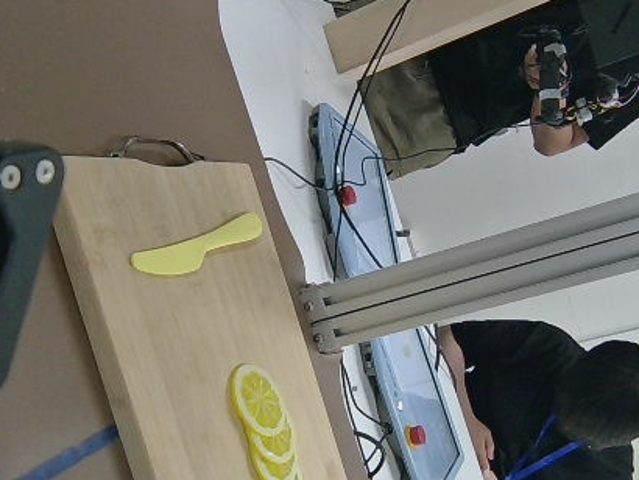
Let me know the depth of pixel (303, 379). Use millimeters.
I'd estimate 633 mm.
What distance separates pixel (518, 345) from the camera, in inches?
65 in, roughly.
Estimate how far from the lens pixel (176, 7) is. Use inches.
I'd estimate 26 in.
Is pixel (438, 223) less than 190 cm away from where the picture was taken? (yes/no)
no
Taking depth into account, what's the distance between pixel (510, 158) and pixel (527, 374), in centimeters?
The distance is about 108 cm.
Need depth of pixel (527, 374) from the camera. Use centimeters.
161 cm, roughly.
